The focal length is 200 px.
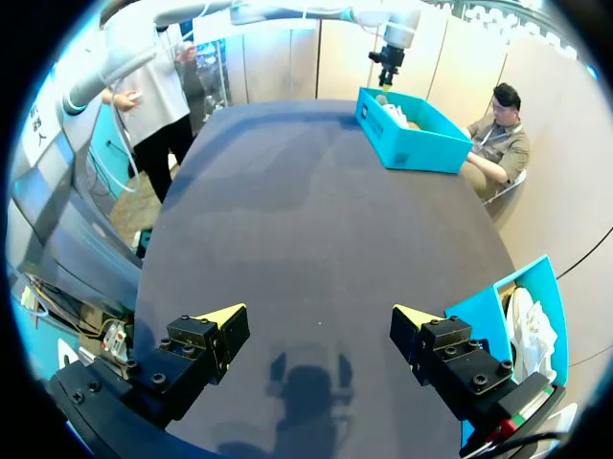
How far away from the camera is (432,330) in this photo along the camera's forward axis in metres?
0.071

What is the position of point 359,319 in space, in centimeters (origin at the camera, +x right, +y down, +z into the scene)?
(6.7, 14.5, 31.8)

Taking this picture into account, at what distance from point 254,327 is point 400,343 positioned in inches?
10.70

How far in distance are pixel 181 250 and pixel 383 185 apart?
51.6 cm

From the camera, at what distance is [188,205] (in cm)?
43.4

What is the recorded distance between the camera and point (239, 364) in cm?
26.2

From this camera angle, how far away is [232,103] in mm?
1790

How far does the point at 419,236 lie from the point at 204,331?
44.6 cm

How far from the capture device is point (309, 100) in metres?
0.822

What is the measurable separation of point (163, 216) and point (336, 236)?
44.6cm

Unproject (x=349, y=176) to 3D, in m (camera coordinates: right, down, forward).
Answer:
(0.076, -0.154, 0.509)

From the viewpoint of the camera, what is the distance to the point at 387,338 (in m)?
0.300

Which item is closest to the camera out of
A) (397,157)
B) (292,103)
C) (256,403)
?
(256,403)

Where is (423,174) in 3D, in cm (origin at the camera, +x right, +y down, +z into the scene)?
(32.1, -18.8, 54.6)

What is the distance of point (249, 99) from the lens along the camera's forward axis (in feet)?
5.866

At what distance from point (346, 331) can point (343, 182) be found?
35.0 centimetres

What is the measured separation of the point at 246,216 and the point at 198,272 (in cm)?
15.9

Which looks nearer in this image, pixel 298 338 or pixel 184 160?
pixel 298 338

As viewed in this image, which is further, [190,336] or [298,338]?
[298,338]

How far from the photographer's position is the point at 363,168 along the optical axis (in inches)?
20.95

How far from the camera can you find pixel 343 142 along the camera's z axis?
0.604 m

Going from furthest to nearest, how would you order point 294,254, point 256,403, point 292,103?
point 292,103 > point 294,254 > point 256,403

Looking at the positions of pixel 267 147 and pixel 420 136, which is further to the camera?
pixel 267 147
